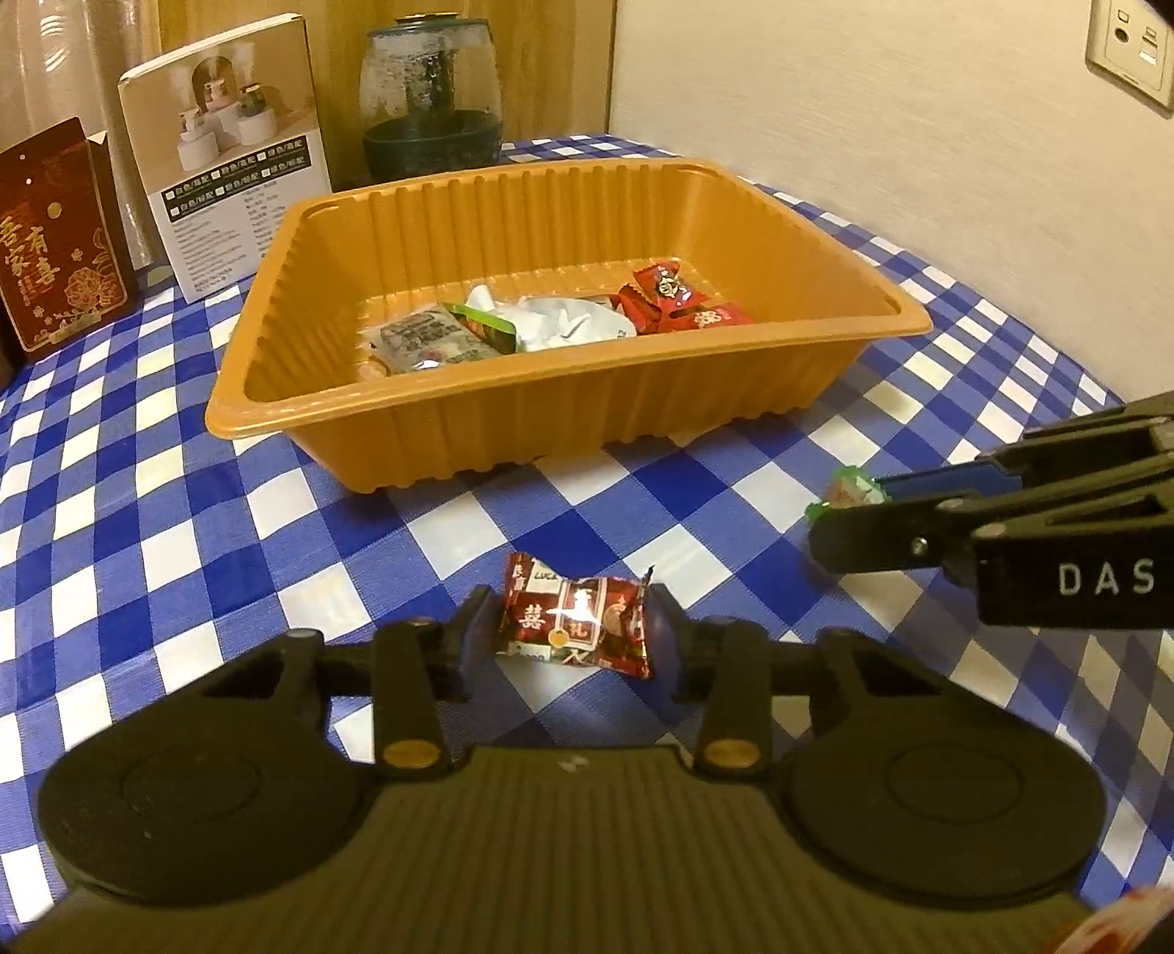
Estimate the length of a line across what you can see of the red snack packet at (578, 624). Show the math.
Physical span ≈ 2.5 cm
Edge pixels: (573, 664), (585, 578)
Apparent span = √((585 − 573)² + (664 − 578)²) = 87 px
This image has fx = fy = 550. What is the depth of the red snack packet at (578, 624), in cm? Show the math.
Depth = focal length × physical span / apparent span = 550 × 2.5 / 87 = 15.8 cm
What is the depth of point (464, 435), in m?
0.186
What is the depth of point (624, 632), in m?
0.148
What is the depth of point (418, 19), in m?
0.324
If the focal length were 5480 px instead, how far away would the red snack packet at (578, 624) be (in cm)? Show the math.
Depth = focal length × physical span / apparent span = 5480 × 2.5 / 87 = 157.5 cm
